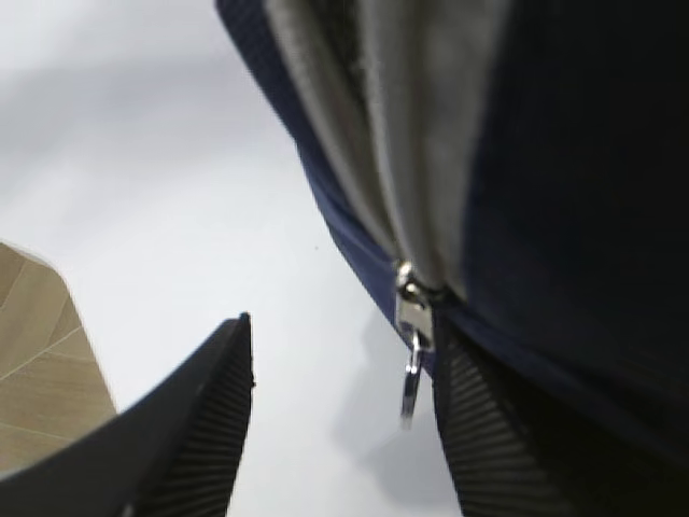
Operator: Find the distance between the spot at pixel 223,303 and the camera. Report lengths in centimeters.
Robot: 20.2 cm from the camera.
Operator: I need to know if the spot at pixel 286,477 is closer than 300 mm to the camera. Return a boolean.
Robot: True
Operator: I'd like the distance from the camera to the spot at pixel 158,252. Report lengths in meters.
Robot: Roughly 0.218 m from the viewpoint.
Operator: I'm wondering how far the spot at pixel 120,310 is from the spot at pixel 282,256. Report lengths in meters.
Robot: roughly 0.067 m
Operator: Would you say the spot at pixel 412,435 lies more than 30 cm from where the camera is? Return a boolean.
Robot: False
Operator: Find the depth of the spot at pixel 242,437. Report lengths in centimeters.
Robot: That's 11.1 cm.
